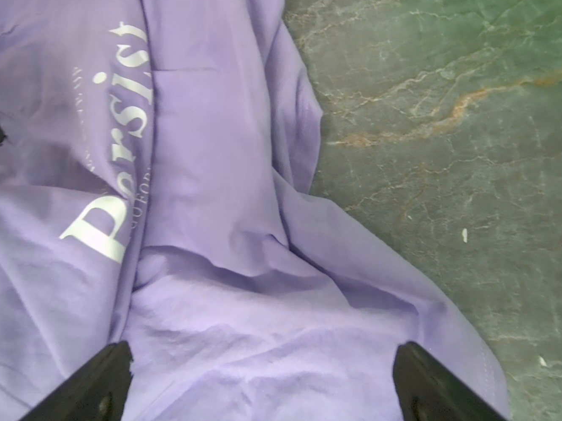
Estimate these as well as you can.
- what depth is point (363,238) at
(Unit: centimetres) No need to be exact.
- Close to 21 centimetres.
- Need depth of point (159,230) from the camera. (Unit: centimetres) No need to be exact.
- The camera is 22 centimetres from point (159,230).
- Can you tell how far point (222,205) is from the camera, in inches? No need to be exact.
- Point (222,205) sits about 9 inches away.
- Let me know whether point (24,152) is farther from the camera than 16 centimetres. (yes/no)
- yes
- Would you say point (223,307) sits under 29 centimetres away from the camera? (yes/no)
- yes
